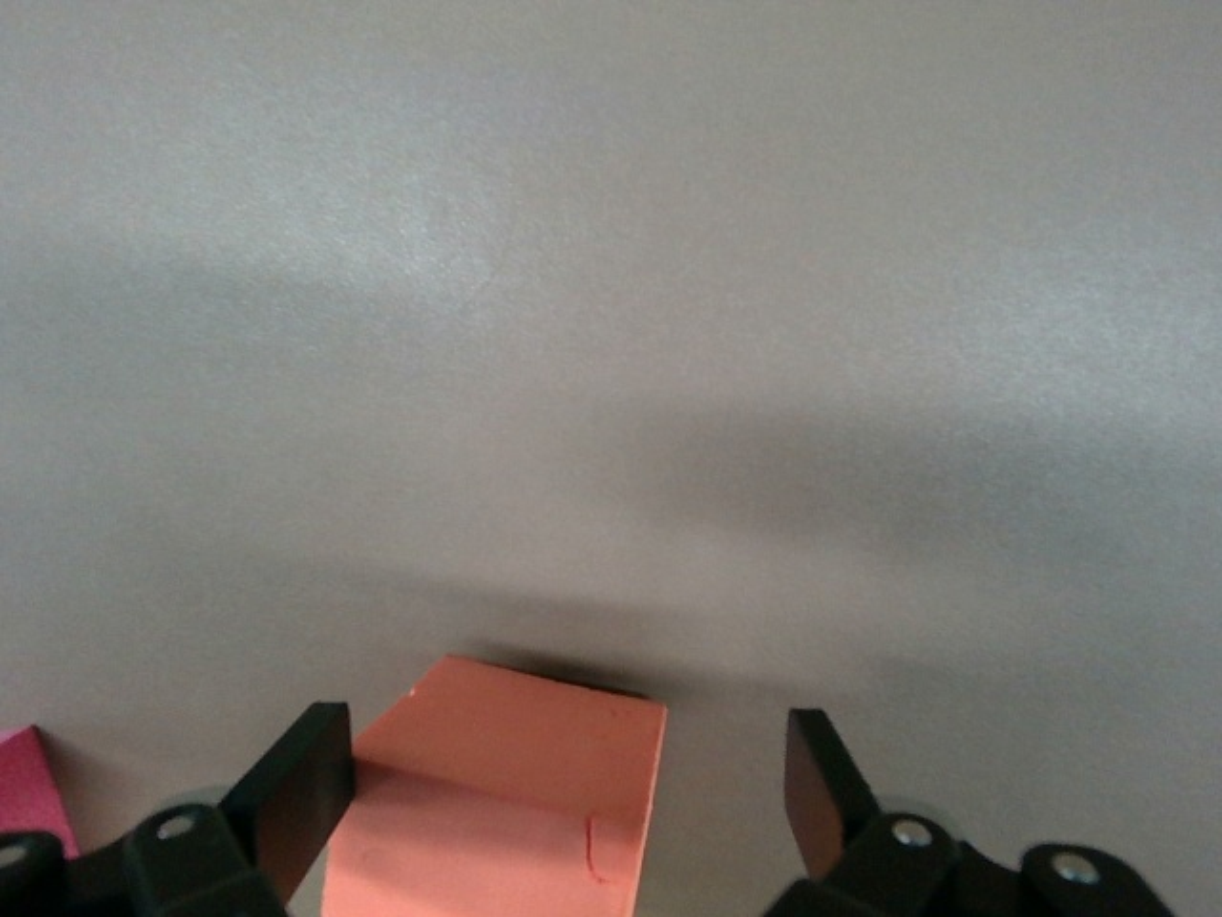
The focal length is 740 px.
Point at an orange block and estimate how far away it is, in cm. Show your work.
Position in the image: (503, 803)
Opposite edges: (358, 781), (646, 829)
Apparent size = √((646 − 358)² + (829 − 781)²) = 292 px
Physical size ≈ 5.8 cm
Depth = focal length × physical size / apparent size = 740 × 5.8 / 292 = 14.7 cm
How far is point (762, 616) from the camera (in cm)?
19.5
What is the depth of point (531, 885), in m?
0.142
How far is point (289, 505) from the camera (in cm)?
19.7
